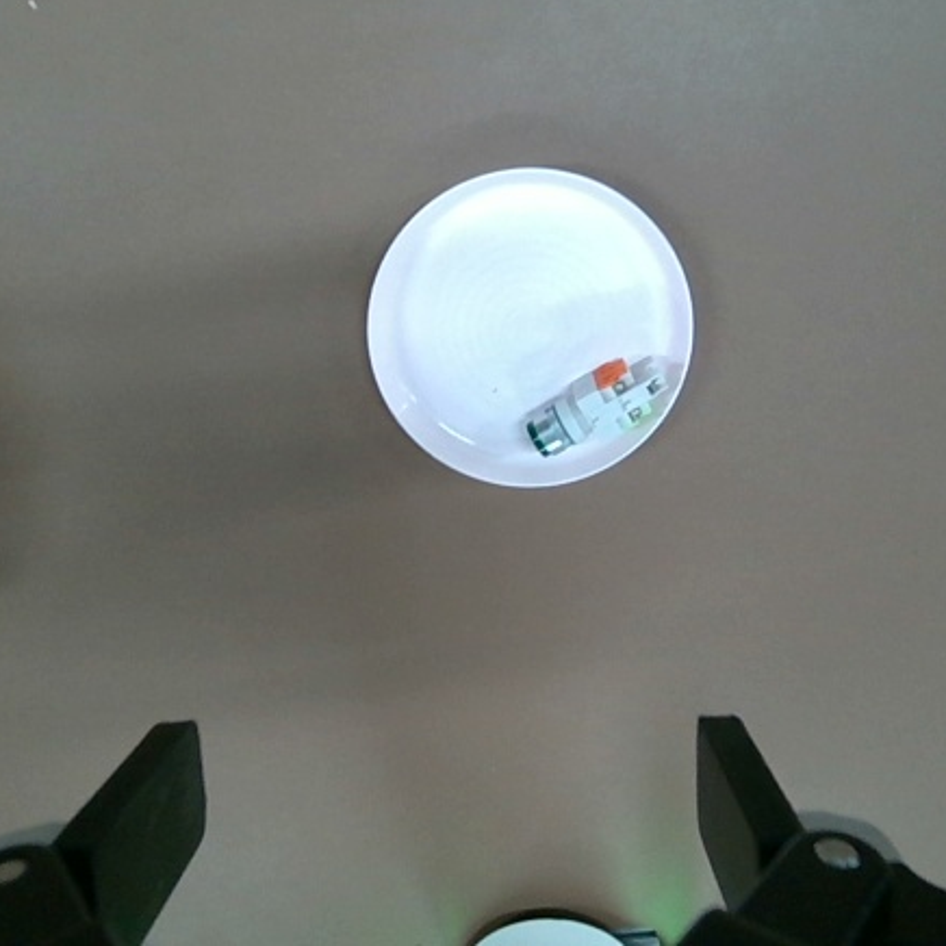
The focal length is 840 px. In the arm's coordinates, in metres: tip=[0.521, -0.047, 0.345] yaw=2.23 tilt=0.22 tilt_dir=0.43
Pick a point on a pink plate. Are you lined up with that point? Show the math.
Pink plate: at (482, 274)
Spot straight below the gripper: (510, 346)
Offset right in the picture ≈ -0.015 m
Offset up in the picture ≈ 0.041 m
Picture right, in the arm's axes = (cos(yaw), sin(yaw)) = (cos(2.23), sin(2.23)) = (-0.612, 0.790)
Picture up, in the arm's axes = (-sin(yaw), cos(yaw)) = (-0.790, -0.612)
Move = offset right × picture right + offset up × picture up = -0.015 × (-0.612, 0.790) + 0.041 × (-0.790, -0.612) = (-0.023, -0.037) m
Goal = tip + move = (0.521, -0.047) + (-0.023, -0.037) = (0.498, -0.084) m
Length of the move = √((-0.023)² + (-0.037)²) = 0.044 m
Lined up (within 0.02 m)? 0.044 ≥ 0.02, so no
